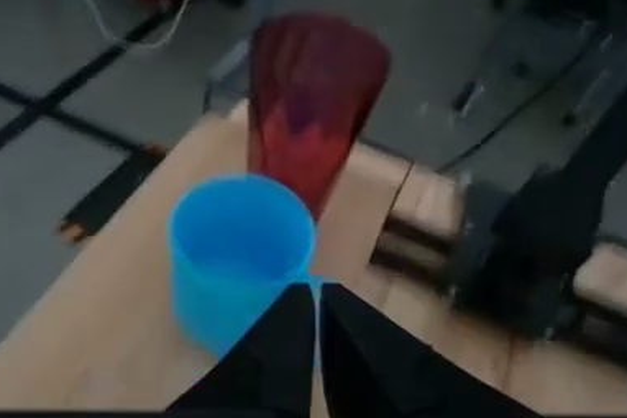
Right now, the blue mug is 26.7 centimeters from the gripper tips.
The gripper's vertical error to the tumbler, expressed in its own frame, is 1.5 centimeters up.
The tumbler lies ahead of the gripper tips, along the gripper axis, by 23.3 centimeters.
